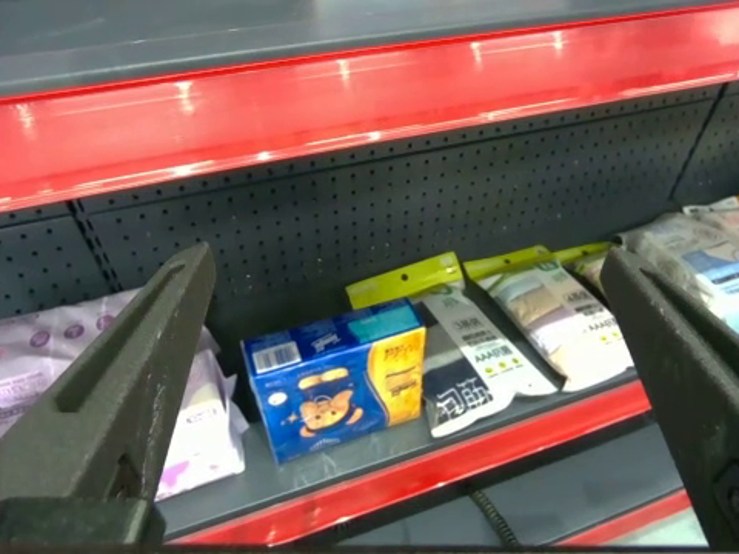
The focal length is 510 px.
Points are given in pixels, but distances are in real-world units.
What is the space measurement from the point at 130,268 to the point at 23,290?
12.3 centimetres

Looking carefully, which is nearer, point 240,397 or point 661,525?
point 240,397

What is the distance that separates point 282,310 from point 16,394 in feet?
1.021

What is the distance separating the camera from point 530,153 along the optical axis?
0.665 metres

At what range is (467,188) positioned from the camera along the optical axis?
66.6cm

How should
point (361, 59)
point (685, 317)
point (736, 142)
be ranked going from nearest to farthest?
point (685, 317)
point (361, 59)
point (736, 142)

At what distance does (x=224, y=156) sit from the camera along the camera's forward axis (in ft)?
0.723

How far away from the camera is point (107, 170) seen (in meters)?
0.210

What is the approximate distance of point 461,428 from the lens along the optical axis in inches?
20.81

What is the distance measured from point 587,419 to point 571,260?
9.63 inches

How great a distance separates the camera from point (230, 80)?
210mm

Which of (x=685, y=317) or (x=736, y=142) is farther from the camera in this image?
(x=736, y=142)

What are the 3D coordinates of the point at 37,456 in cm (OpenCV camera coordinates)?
(-4.8, 2.6, 7.3)

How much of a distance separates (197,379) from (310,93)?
34.5 cm

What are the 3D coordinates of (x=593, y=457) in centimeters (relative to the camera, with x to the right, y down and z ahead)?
(41.6, 33.5, 92.1)

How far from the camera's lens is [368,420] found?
20.57 inches

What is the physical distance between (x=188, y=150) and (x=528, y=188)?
57.1cm

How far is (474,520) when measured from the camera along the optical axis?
831 millimetres

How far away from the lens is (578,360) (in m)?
0.581

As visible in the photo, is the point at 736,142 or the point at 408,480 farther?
the point at 736,142

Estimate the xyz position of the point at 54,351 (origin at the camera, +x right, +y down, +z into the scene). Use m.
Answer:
(-0.340, 0.081, 0.545)

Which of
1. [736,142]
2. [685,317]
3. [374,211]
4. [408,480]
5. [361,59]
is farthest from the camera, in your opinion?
[736,142]

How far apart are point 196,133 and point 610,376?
21.05 inches
